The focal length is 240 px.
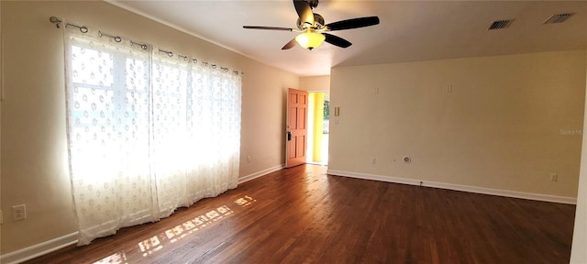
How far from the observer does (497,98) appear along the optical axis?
13.4ft

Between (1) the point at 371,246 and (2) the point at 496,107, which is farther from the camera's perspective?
(2) the point at 496,107

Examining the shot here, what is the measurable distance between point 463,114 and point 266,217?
12.8ft

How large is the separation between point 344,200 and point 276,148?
2.38 metres

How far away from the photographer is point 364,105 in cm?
509

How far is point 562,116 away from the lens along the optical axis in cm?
376

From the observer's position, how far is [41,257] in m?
2.10

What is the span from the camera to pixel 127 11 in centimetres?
264

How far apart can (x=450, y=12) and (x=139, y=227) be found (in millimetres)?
4085

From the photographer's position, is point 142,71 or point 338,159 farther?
point 338,159

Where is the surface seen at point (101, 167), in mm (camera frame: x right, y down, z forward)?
(-1926, 354, 2420)

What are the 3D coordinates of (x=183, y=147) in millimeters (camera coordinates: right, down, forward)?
(-1485, 205, 3271)

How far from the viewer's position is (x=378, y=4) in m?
2.36

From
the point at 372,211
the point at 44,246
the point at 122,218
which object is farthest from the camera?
the point at 372,211

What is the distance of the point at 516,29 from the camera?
2945 mm

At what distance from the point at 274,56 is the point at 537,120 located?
447 cm

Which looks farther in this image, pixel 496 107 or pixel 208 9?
pixel 496 107

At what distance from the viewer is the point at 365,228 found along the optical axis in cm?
276

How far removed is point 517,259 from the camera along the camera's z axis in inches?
86.8

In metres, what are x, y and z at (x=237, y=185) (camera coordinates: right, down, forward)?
(-0.99, 0.95, 4.26)

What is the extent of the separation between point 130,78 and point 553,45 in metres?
5.64

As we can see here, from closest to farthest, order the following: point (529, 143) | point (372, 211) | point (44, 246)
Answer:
point (44, 246) < point (372, 211) < point (529, 143)

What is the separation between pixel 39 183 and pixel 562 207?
6.41 meters
